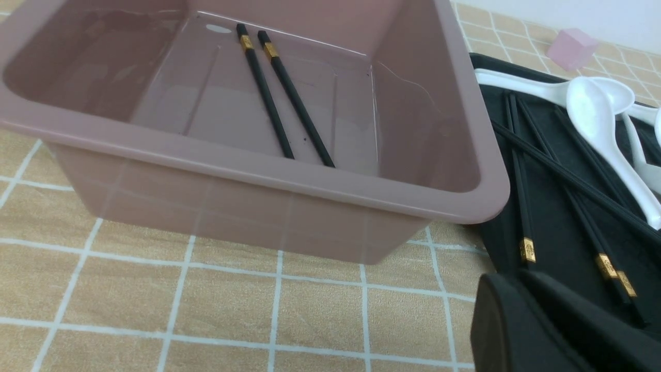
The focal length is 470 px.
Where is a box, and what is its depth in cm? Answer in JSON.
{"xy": [289, 181], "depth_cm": 17.6}
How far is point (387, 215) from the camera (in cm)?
21.1
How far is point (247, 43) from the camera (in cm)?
39.1
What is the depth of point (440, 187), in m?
0.249
